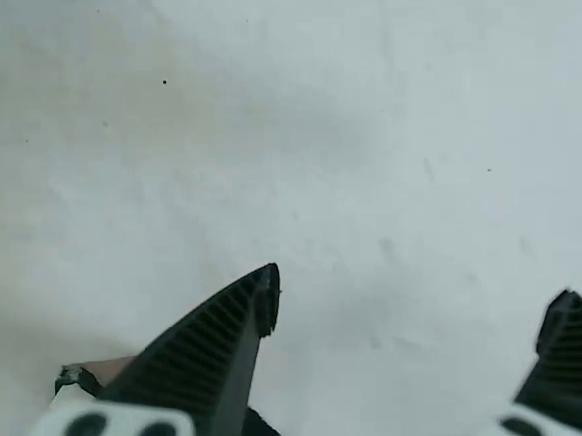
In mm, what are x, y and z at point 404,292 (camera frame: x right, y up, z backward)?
(52, -34, -207)

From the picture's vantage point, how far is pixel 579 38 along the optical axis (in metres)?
0.150

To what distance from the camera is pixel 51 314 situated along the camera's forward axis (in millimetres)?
234

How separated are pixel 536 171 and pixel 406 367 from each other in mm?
116

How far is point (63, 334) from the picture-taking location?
0.241 m

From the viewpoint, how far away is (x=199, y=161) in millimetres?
187

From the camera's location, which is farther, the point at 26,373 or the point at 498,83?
the point at 26,373

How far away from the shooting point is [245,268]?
209 millimetres

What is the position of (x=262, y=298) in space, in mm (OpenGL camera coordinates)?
(-7, -21, -119)

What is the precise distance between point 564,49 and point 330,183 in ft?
0.314

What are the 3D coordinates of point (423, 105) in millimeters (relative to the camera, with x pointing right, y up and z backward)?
(49, 42, -166)

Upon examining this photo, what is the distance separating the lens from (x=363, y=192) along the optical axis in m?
0.185

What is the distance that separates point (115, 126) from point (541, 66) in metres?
0.162

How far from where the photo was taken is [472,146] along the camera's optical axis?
0.563 feet

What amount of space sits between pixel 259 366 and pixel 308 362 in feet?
0.085

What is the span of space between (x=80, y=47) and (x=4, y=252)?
0.360 ft

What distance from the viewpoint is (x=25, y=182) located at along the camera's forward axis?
0.654 ft

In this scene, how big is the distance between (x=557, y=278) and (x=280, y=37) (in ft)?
0.511

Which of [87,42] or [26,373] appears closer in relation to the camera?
[87,42]

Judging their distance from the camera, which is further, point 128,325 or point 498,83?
point 128,325

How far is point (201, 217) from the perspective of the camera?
0.199 meters
